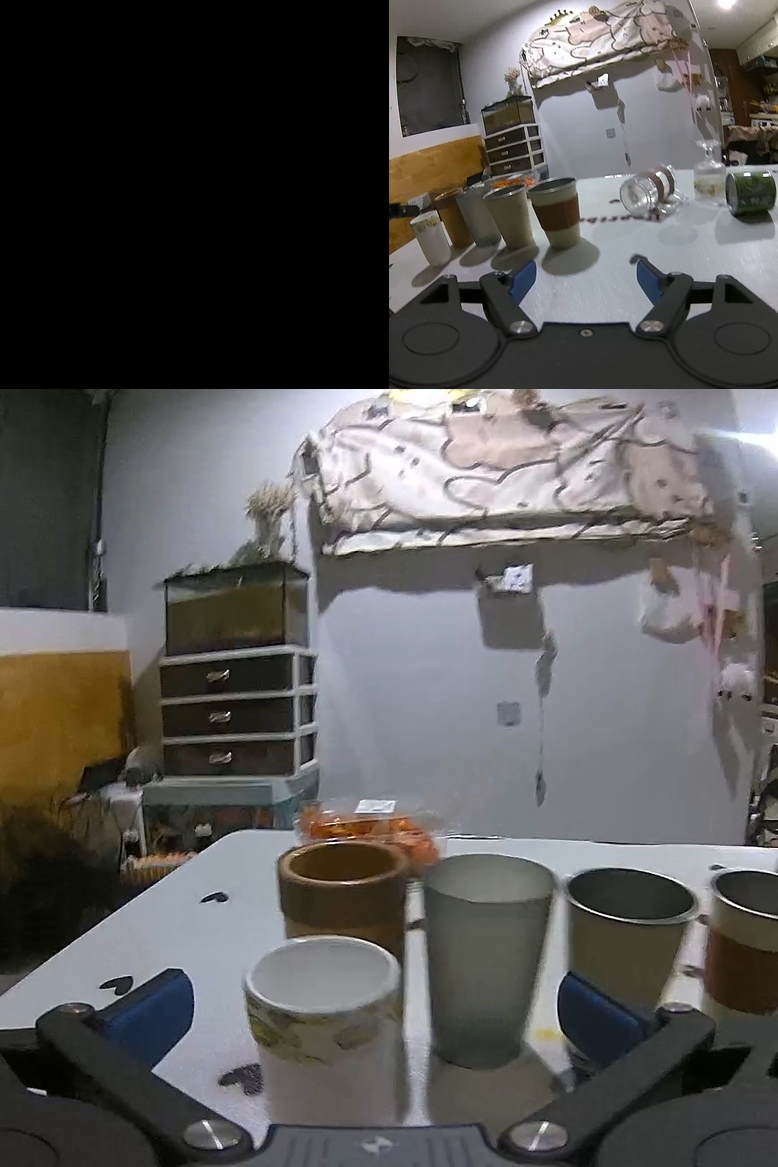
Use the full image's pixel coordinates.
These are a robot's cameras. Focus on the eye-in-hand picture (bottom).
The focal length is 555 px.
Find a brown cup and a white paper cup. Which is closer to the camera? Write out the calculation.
Brown cup: at (342, 898), depth ≈ 27.9 cm
White paper cup: at (323, 1017), depth ≈ 20.0 cm
Compare the depths: 20.0 < 27.9
Closer: white paper cup
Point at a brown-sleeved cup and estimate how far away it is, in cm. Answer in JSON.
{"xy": [757, 951], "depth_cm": 26.1}
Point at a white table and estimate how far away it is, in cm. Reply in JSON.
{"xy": [198, 942], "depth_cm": 47.0}
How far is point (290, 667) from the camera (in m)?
1.129
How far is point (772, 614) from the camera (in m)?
2.679
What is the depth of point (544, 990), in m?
0.388
